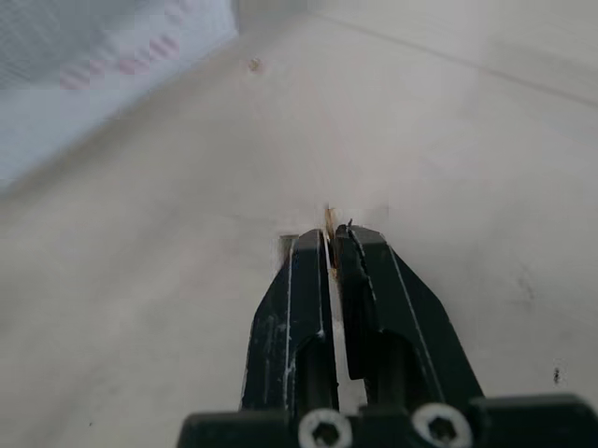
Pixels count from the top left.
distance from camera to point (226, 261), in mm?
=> Around 138 millimetres.
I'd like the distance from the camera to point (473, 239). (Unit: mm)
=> Close to 138 millimetres.
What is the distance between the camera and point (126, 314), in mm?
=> About 130 millimetres from the camera.
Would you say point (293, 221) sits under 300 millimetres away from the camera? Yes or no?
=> yes
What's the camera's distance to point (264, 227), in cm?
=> That's 14.4 centimetres.
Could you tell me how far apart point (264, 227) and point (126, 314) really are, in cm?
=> Straight line: 5.9 centimetres.
